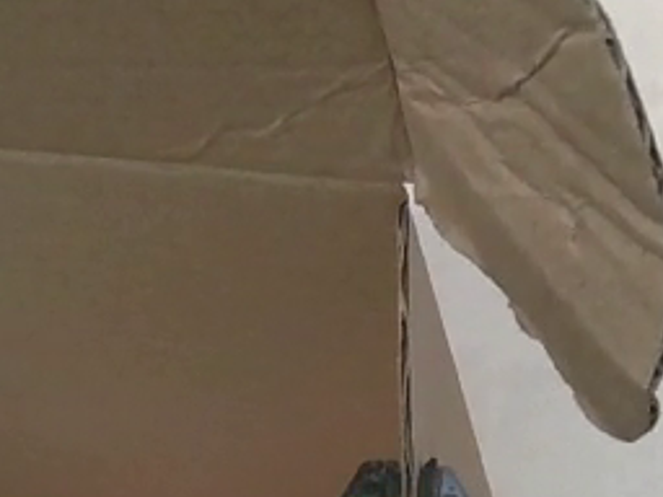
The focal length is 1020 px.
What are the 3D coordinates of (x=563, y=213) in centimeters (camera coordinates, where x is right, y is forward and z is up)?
(2.6, 11.4, 0.4)

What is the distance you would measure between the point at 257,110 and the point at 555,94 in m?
0.045

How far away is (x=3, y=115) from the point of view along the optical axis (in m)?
0.154

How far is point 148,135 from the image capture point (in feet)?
0.487

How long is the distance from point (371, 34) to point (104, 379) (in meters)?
0.117

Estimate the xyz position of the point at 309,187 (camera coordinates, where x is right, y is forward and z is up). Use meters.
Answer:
(-0.003, 0.147, 0.008)

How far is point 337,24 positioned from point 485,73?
21 mm

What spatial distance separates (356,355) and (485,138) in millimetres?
71

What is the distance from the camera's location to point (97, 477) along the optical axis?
263 mm

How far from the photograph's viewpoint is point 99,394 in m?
0.220

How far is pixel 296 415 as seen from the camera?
204 mm

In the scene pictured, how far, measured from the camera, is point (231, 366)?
19.5 cm

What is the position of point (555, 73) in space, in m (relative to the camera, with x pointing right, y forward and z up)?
(0.023, 0.106, 0.018)

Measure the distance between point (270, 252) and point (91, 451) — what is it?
0.112 meters

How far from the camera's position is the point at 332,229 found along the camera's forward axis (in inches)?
6.00

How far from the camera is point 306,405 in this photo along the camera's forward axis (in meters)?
0.198

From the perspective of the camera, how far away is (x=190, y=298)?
17.9 centimetres

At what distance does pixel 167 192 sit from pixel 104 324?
0.046 metres
